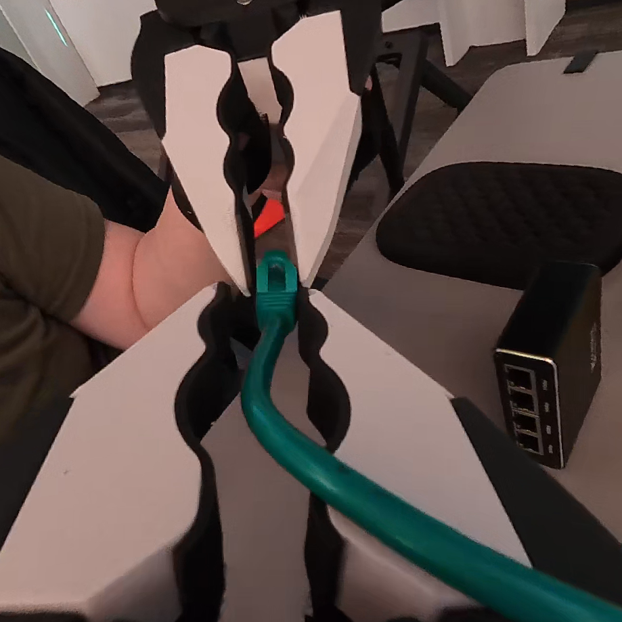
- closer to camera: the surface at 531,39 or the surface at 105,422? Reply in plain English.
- It looks like the surface at 105,422 is nearer.
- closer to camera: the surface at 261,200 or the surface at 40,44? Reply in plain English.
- It looks like the surface at 261,200 is nearer.
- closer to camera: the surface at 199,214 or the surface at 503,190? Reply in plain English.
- It looks like the surface at 199,214 is nearer.
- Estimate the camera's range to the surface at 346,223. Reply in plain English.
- Depth: 1.90 metres.
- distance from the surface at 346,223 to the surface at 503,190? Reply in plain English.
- Roughly 1.47 metres.
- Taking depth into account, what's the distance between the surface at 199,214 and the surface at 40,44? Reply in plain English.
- Roughly 5.04 metres in a straight line.
